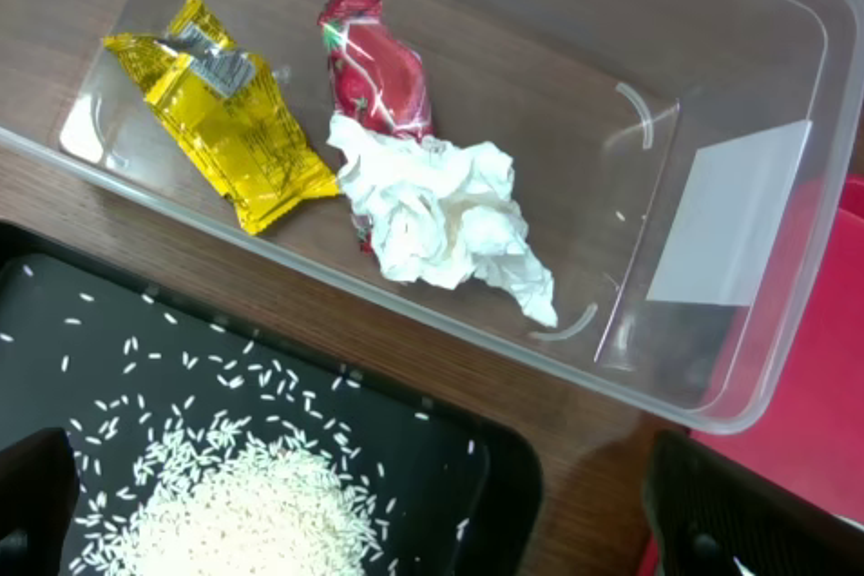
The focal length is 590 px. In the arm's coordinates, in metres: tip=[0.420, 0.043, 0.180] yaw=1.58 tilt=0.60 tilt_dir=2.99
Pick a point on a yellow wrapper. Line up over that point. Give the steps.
Yellow wrapper: at (212, 96)
Spot straight below the gripper: (318, 374)
Offset right in the picture ~ -0.047 m
Offset up in the picture ~ 0.111 m
Picture right, in the arm's axes = (cos(yaw), sin(yaw)) = (cos(1.58), sin(1.58)) = (-0.009, 1.000)
Picture up, in the arm's axes = (-sin(yaw), cos(yaw)) = (-1.000, -0.009)
Move = offset right * picture right + offset up * picture up = -0.047 * (-0.009, 1.000) + 0.111 * (-1.000, -0.009) = (-0.111, -0.048) m
Target = tip + move = (0.420, 0.043) + (-0.111, -0.048) = (0.309, -0.005) m
Length of the move = sqrt((-0.111)**2 + (-0.048)**2) = 0.121 m
Lined up before the move (within 0.02 m)? 0.121 >= 0.02, so no
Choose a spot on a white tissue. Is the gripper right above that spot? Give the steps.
White tissue: at (430, 187)
Spot straight below the gripper: (318, 374)
Offset right in the picture ~ 0.042 m
Offset up in the picture ~ 0.080 m
Picture right, in the arm's axes = (cos(yaw), sin(yaw)) = (cos(1.58), sin(1.58)) = (-0.009, 1.000)
Picture up, in the arm's axes = (-sin(yaw), cos(yaw)) = (-1.000, -0.009)
Move = offset right * picture right + offset up * picture up = 0.042 * (-0.009, 1.000) + 0.080 * (-1.000, -0.009) = (-0.080, 0.041) m
Target = tip + move = (0.420, 0.043) + (-0.080, 0.041) = (0.340, 0.084) m
Length of the move = sqrt((-0.080)**2 + 0.041**2) = 0.090 m
Lined up (within 0.02 m)? 0.090 >= 0.02, so no
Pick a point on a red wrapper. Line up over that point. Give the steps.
Red wrapper: at (374, 66)
Spot straight below the gripper: (318, 374)
Offset right in the picture ~ 0.019 m
Offset up in the picture ~ 0.136 m
Picture right, in the arm's axes = (cos(yaw), sin(yaw)) = (cos(1.58), sin(1.58)) = (-0.009, 1.000)
Picture up, in the arm's axes = (-sin(yaw), cos(yaw)) = (-1.000, -0.009)
Move = offset right * picture right + offset up * picture up = 0.019 * (-0.009, 1.000) + 0.136 * (-1.000, -0.009) = (-0.136, 0.018) m
Target = tip + move = (0.420, 0.043) + (-0.136, 0.018) = (0.284, 0.061) m
Length of the move = sqrt((-0.136)**2 + 0.018**2) = 0.137 m
Lined up before the move (within 0.02 m)? 0.137 >= 0.02, so no
